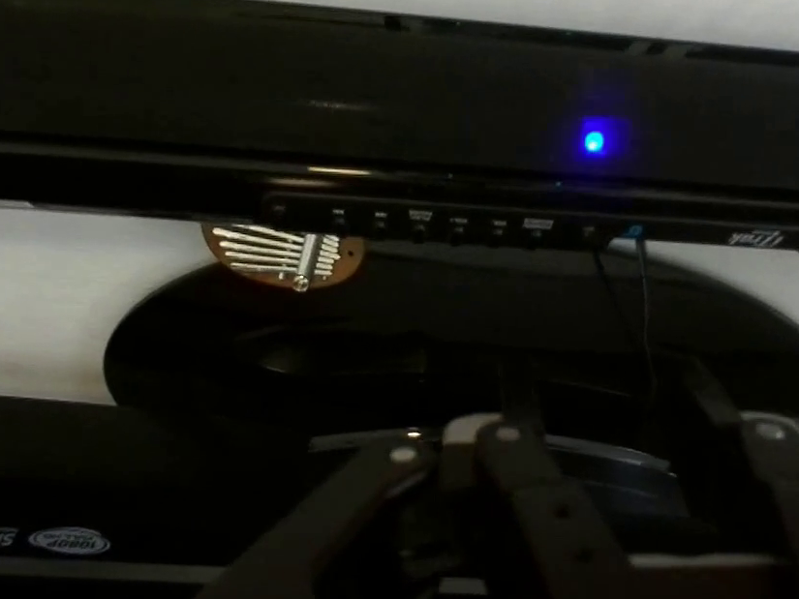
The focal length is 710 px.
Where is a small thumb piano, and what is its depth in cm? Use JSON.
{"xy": [286, 254], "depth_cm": 29.9}
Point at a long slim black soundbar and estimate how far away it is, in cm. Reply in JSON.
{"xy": [188, 86], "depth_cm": 22.2}
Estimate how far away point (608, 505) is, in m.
0.342
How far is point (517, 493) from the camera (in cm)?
10.3
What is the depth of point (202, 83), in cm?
22.3
